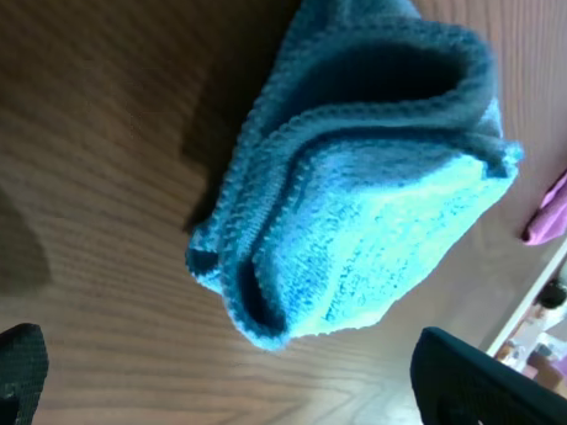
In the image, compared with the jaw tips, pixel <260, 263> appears higher.
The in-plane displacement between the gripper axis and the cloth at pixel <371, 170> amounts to 4 centimeters to the right and 3 centimeters up.
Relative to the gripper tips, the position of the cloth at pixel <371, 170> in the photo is higher.
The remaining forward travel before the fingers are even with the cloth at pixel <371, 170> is 3 centimeters.
